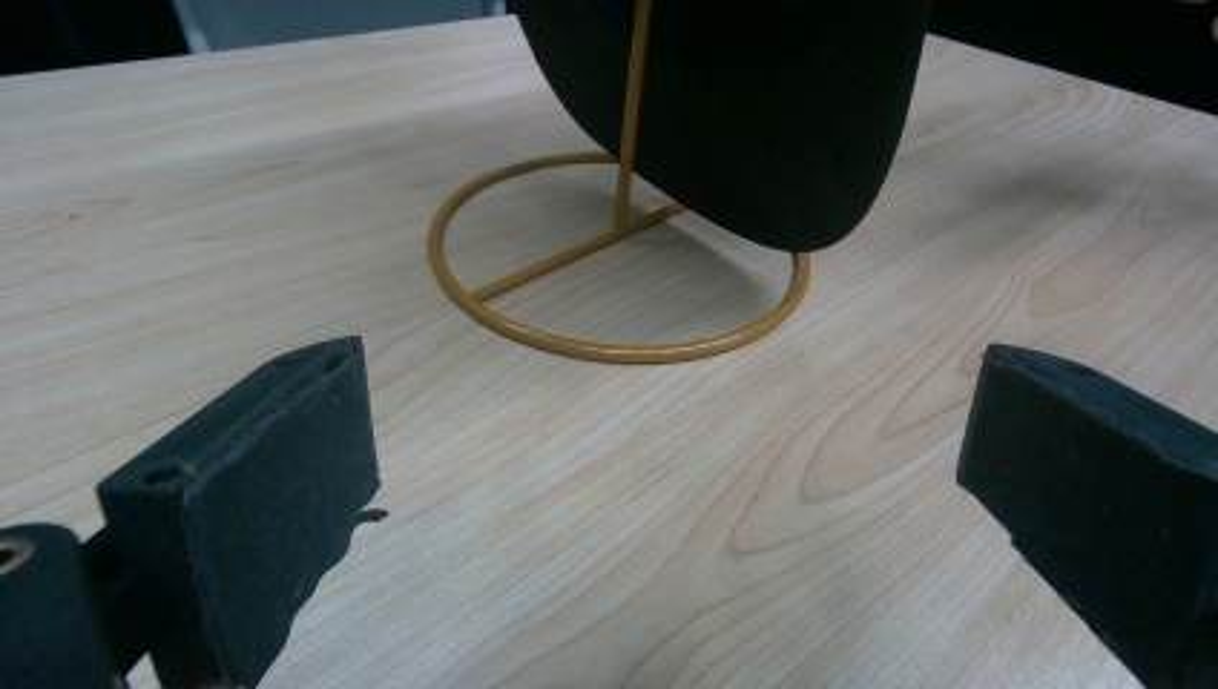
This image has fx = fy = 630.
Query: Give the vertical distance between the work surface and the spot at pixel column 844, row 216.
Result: It's 47 mm up.
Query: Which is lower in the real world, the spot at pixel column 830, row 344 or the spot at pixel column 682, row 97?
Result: It's the spot at pixel column 830, row 344.
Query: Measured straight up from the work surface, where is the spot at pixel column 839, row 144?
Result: It's 72 mm up.
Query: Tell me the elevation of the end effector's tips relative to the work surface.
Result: The drop is 63 mm.
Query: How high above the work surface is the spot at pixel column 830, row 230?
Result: It's 40 mm up.
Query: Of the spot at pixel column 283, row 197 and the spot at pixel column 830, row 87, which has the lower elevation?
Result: The spot at pixel column 283, row 197 is lower.
